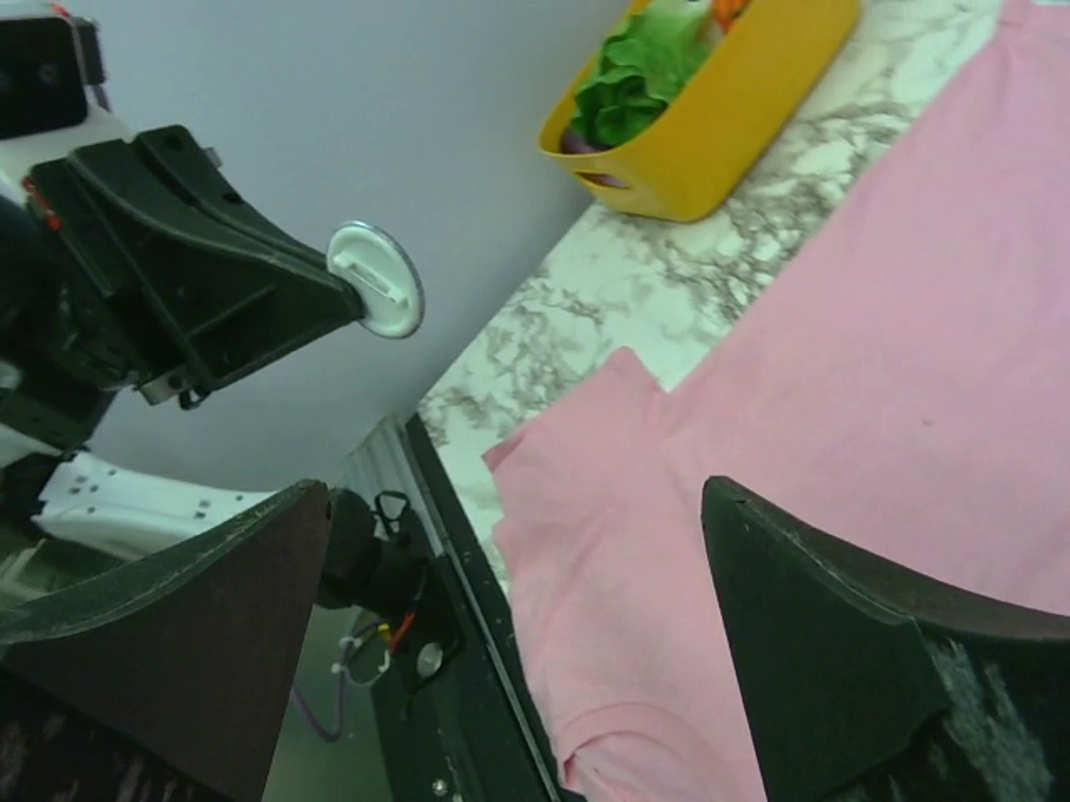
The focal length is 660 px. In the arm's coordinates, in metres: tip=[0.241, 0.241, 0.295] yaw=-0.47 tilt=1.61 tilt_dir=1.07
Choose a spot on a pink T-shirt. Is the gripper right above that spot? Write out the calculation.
Pink T-shirt: at (886, 396)
Going straight down, the gripper lands at: (898, 754)
Gap right in the picture ≈ 0.065 m
Gap up in the picture ≈ 0.191 m
Picture right, in the arm's axes = (cos(yaw), sin(yaw)) = (cos(-0.47), sin(-0.47)) = (0.892, -0.453)
Picture up, in the arm's axes = (-sin(yaw), cos(yaw)) = (0.453, 0.892)
Move = gap right * picture right + gap up * picture up = 0.065 * (0.892, -0.453) + 0.191 * (0.453, 0.892) = (0.145, 0.141) m
Target = tip + move = (0.241, 0.241) + (0.145, 0.141) = (0.386, 0.382) m
Length of the move = sqrt(0.145^2 + 0.141^2) = 0.202 m
Lined up (within 0.02 m)? 0.202 >= 0.02, so no
